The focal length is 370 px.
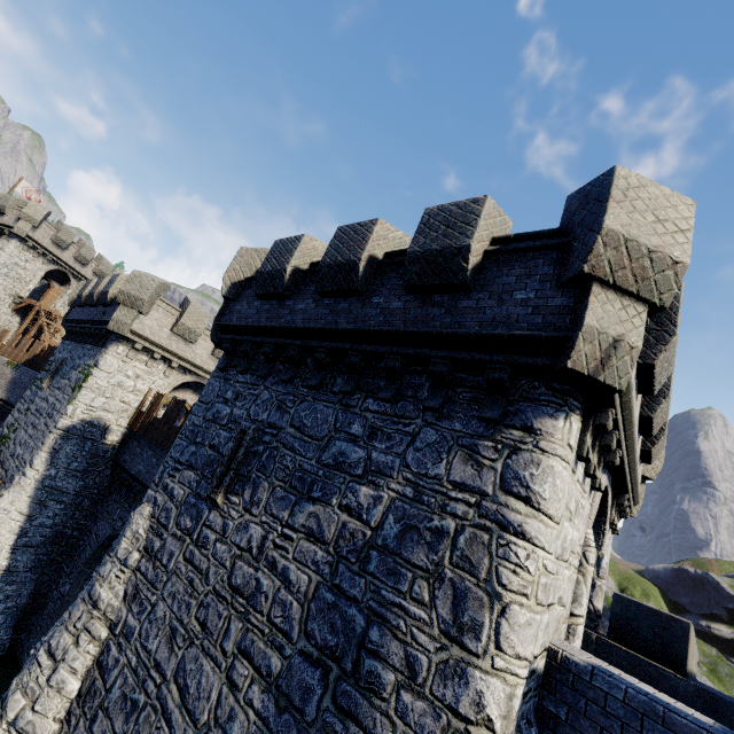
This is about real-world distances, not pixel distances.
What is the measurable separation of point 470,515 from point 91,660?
9.12 m

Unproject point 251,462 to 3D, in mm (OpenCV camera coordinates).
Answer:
(-2589, 2151, 8242)

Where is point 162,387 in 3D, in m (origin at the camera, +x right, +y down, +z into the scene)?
(-11.01, 1.08, 19.73)

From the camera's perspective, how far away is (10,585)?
1534 centimetres

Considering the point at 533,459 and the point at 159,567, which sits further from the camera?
the point at 159,567

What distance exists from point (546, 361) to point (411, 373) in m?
2.46

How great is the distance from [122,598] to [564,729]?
905 cm

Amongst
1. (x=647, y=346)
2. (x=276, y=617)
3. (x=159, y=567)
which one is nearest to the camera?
(x=276, y=617)

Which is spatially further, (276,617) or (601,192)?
(276,617)

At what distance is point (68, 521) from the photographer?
17141mm

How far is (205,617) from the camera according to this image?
6.91 meters

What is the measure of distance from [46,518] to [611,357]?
71.7 feet

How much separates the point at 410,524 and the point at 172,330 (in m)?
17.9

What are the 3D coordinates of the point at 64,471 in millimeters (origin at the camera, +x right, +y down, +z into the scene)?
(-13728, 4767, 16672)

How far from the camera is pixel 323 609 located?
5.72 m

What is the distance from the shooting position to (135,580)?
27.9 ft

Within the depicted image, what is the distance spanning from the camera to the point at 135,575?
862cm

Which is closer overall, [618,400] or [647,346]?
[618,400]

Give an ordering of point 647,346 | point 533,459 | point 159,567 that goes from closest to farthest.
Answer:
point 533,459 < point 647,346 < point 159,567

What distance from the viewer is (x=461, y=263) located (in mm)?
6355

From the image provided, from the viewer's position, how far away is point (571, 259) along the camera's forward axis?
17.9ft

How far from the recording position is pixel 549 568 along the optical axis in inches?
193

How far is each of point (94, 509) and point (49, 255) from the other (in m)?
29.9
